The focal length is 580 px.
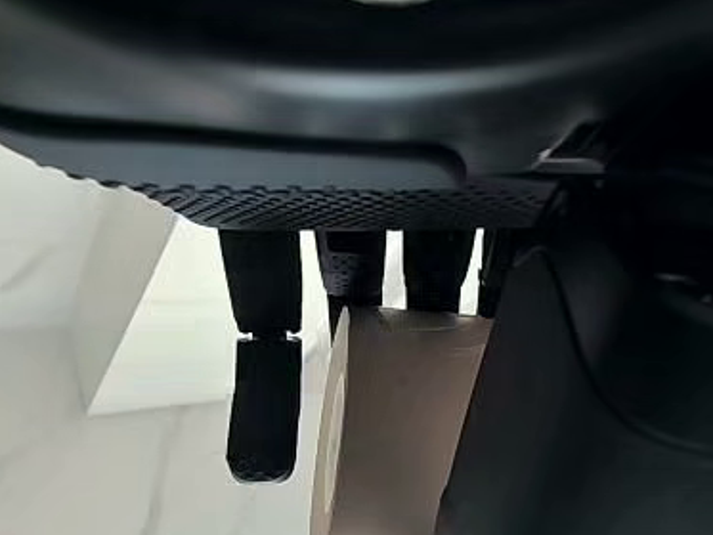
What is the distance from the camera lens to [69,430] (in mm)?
1159

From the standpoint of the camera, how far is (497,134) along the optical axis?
6.1 cm

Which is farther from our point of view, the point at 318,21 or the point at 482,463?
the point at 482,463

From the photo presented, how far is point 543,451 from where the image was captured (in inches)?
2.72

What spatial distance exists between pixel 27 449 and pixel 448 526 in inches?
49.73

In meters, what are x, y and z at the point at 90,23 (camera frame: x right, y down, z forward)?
(-0.024, -0.022, 0.057)

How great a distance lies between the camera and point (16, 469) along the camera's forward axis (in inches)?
43.91

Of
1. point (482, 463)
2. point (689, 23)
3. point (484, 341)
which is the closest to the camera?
point (689, 23)

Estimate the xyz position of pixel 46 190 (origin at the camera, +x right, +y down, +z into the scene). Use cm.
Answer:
(-47.9, -11.6, 96.9)

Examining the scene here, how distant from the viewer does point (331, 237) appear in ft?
0.50

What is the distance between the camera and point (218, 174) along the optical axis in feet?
0.23

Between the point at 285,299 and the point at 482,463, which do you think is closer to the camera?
the point at 482,463

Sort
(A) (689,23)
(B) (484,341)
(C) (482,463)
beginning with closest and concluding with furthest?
(A) (689,23)
(C) (482,463)
(B) (484,341)

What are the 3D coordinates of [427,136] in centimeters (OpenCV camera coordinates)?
(0.8, -1.3, 6.2)

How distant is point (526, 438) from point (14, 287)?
1247 millimetres

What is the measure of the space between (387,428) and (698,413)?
0.07m

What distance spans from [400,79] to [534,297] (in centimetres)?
3.1

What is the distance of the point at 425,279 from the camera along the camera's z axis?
16.7cm

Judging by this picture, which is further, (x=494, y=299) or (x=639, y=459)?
(x=494, y=299)

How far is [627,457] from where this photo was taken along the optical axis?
0.201 feet

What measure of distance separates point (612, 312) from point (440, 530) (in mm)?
53

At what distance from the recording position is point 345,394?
0.395 feet
